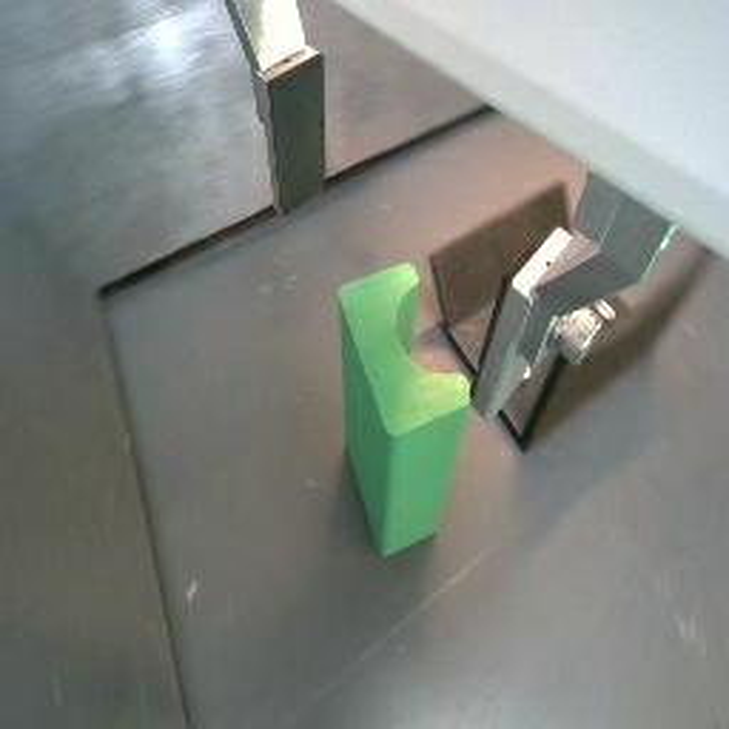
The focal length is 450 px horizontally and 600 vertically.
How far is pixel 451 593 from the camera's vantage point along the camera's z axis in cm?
23.3

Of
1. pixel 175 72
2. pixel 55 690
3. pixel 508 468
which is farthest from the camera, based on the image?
pixel 175 72

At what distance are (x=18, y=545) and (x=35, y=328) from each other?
110mm

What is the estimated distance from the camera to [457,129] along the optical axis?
1.370 ft

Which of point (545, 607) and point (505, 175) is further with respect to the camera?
point (505, 175)

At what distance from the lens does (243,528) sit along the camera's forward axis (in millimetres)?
250

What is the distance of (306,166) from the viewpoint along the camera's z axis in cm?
16.9

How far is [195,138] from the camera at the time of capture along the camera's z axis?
0.334 meters

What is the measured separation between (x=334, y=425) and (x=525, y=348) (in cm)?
16.8

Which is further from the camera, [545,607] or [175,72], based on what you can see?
[175,72]

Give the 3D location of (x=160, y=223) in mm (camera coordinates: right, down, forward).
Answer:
(-145, -80, 330)

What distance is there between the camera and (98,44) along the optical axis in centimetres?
30.9

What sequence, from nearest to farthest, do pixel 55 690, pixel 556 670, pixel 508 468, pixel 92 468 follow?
1. pixel 55 690
2. pixel 556 670
3. pixel 92 468
4. pixel 508 468

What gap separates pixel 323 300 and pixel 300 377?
2.07 inches

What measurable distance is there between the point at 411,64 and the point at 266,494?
1.000 ft

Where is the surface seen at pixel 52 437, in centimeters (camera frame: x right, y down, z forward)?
(-15.8, 2.7, 23.0)

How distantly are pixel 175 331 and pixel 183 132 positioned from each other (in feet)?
0.375

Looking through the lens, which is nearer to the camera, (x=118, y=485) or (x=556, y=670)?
(x=556, y=670)

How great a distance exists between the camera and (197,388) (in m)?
0.291

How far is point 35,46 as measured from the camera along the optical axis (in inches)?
11.71

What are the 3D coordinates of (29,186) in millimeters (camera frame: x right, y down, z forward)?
(-222, -93, 301)

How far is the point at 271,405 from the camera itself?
285 mm

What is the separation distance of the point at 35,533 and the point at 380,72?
0.348m
